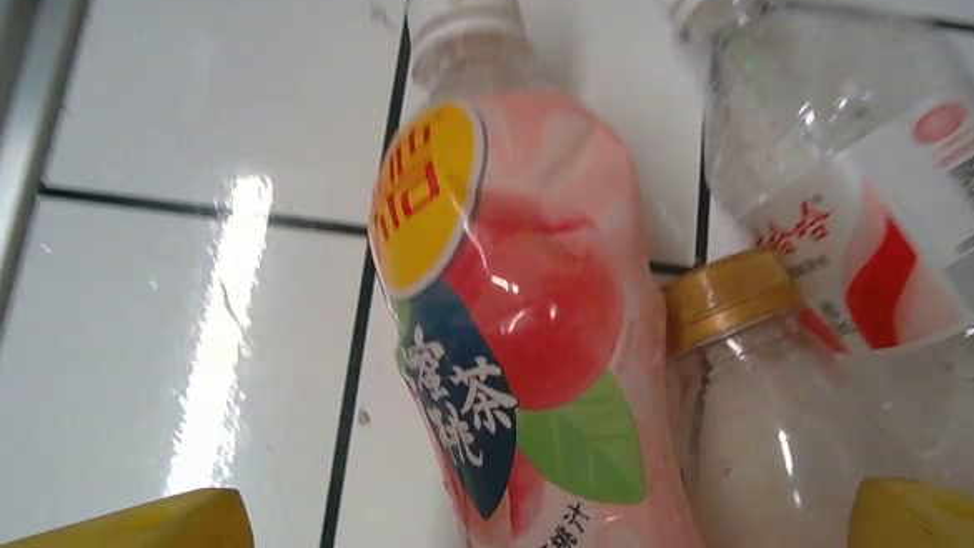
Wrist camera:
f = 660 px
(1) Which way should I jog the tool to line it up with the label at pixel (x=923, y=227), left or right?
Solution: Looks like right.
(2) Could you estimate how far the label at pixel (x=923, y=227) is from the camera? A rough figure will do.
Solution: Roughly 0.15 m from the viewpoint.
